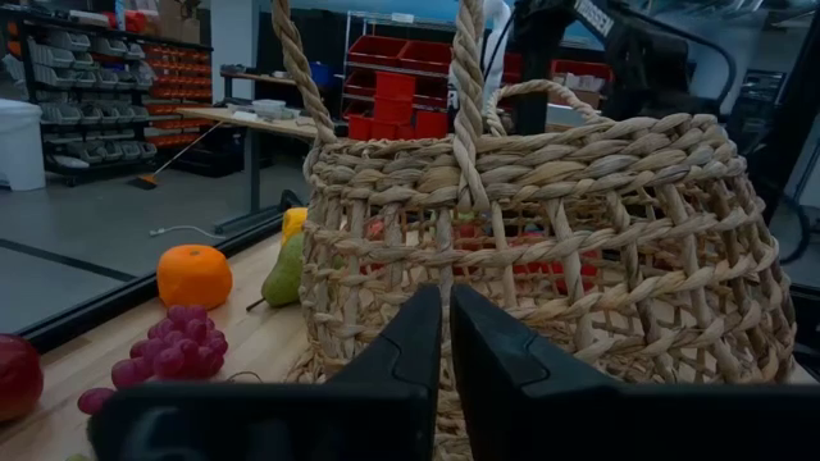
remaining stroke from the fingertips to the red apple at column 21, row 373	13.5cm
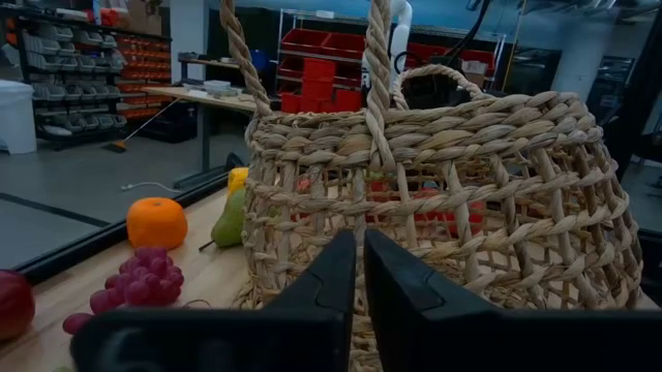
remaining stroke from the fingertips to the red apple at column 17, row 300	13.5cm
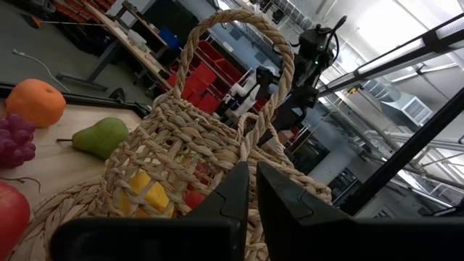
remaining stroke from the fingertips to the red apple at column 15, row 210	7.0cm
